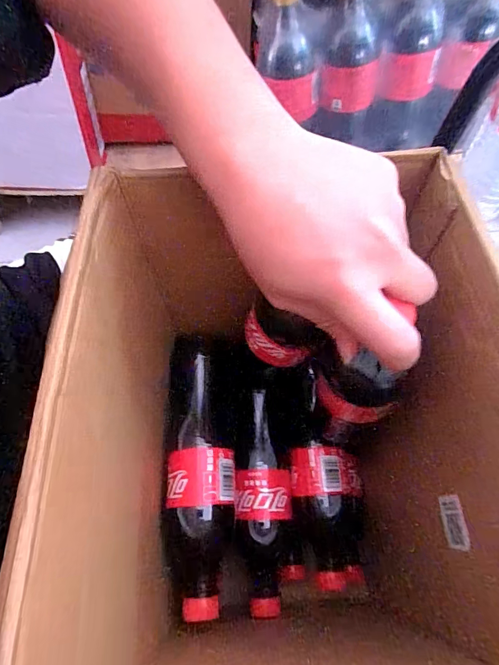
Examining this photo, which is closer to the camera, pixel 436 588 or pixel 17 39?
pixel 17 39

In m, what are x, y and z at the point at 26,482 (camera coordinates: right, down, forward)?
(-0.082, 0.055, 0.145)

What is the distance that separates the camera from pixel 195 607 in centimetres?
31.7

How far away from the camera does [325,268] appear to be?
181 mm

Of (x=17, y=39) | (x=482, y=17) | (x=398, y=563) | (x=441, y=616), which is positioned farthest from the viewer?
(x=482, y=17)

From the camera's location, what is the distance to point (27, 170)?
0.57 metres

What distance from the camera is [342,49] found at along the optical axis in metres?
0.48

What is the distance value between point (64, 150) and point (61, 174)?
0.05 metres

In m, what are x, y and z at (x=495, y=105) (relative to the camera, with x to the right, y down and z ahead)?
(0.363, -0.339, 0.555)

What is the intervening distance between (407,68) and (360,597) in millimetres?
586

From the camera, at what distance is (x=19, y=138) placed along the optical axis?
0.52 metres

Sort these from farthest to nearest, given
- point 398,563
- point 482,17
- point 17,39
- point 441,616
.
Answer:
point 482,17
point 398,563
point 441,616
point 17,39

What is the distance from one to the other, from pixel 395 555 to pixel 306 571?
3.28 inches

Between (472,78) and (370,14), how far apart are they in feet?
0.60

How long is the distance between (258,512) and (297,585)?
0.07 metres

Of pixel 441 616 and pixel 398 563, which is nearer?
pixel 441 616

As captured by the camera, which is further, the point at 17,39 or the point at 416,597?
the point at 416,597

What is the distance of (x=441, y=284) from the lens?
0.27 m

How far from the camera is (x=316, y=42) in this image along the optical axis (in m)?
0.47

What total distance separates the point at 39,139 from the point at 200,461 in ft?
1.61

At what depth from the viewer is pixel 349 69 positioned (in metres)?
0.47

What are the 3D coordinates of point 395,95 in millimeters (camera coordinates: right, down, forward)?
(201, -329, 515)

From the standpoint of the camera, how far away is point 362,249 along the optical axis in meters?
0.18
